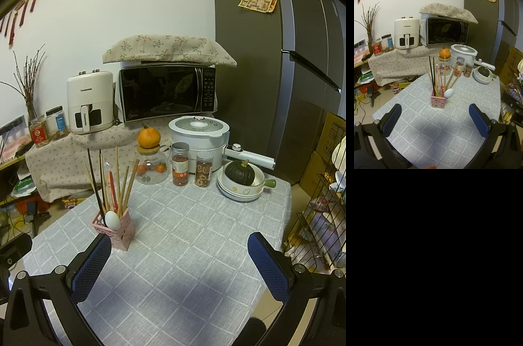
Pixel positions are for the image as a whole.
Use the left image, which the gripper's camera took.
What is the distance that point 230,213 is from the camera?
47.4 cm

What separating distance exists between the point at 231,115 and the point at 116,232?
35.45 inches

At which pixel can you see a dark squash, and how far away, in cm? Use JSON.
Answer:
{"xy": [239, 173], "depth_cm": 48.4}

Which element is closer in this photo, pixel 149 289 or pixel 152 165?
pixel 149 289

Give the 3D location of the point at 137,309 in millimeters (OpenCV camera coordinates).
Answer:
(-81, 286, 250)

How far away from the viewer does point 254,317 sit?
0.364 m

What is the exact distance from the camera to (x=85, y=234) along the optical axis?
16.28 inches

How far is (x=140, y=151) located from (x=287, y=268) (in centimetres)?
55.0

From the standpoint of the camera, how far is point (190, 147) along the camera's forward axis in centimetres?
57.1

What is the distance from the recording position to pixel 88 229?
1.411 feet

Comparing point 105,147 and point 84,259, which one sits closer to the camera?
point 84,259

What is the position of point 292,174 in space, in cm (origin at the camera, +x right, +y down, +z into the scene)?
(75.2, -0.7, 83.8)

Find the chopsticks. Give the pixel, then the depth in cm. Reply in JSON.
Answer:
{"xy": [117, 180], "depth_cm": 36.5}

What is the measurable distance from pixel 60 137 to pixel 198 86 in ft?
2.320

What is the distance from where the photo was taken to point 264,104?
658 millimetres

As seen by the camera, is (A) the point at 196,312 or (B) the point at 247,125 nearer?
(A) the point at 196,312

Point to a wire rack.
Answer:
[338,212]

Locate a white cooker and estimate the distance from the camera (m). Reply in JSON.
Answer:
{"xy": [198, 138], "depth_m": 0.545}

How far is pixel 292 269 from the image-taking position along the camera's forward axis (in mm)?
56

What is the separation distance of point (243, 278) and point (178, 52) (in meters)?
0.828

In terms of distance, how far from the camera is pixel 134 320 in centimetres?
22.9
